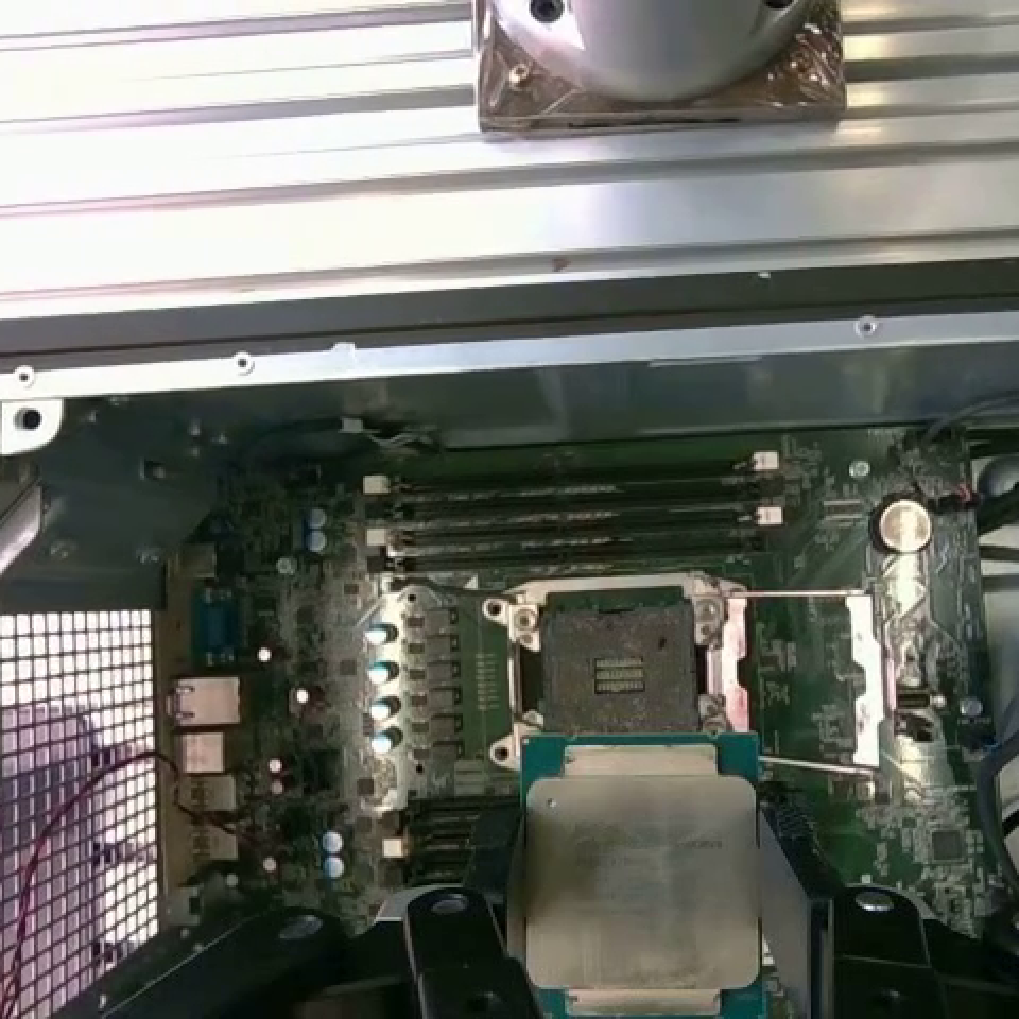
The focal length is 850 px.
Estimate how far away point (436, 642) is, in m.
0.324
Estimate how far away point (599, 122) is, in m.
0.364
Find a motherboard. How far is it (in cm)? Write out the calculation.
Location: (421, 610)
Edge pixels: (172, 701), (985, 678)
Apparent size = sqrt((985 - 172)**2 + (701 - 678)**2) = 813 px
Actual size ~ 30.3 cm
Depth = focal length * actual size / apparent size = 850 * 30.3 / 813 = 31.7 cm
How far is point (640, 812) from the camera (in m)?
0.159
